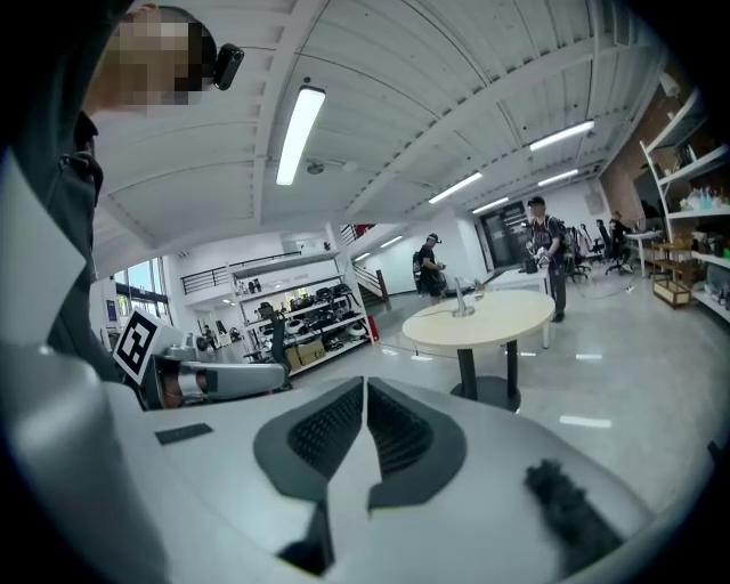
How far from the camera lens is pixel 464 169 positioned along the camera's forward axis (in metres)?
2.96

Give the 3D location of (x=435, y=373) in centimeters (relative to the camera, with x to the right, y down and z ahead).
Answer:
(74.3, 90.2, 174.5)

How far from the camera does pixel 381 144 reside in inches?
77.66

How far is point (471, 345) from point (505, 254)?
6.66 metres

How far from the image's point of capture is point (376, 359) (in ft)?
8.29

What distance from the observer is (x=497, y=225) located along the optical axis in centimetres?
518.6

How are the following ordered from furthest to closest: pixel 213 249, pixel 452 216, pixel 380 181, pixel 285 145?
pixel 213 249 → pixel 452 216 → pixel 380 181 → pixel 285 145

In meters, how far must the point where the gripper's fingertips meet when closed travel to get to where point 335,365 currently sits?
2.84

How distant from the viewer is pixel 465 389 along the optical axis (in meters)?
0.95

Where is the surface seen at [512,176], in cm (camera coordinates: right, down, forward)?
(399.0, -323.3, 335.5)

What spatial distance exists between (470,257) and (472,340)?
543.8 centimetres

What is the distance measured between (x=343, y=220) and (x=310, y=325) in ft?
8.19

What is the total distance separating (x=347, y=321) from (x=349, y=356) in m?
0.63

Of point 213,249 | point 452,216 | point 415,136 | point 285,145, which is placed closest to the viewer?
point 285,145

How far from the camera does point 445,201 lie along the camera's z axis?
4.65m

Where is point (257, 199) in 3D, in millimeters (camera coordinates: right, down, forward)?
(-1607, -1356, 2045)

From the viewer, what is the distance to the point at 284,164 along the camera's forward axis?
4.752 ft

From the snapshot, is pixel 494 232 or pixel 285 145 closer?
pixel 285 145

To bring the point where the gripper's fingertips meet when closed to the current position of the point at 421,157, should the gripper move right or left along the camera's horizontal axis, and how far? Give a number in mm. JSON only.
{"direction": "right", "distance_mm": 916}

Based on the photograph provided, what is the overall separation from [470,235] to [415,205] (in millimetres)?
2337

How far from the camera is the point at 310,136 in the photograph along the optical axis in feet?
5.05

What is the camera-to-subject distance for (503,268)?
212.44 inches

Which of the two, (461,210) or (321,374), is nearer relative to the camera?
(321,374)

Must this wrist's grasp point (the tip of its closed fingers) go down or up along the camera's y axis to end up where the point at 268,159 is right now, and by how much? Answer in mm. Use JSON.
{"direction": "up", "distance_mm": 1691}

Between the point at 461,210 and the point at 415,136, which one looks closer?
the point at 415,136

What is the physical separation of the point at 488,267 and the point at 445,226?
2.37 m

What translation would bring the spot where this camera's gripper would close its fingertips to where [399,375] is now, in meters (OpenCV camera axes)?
(0.382, 0.944, 1.820)
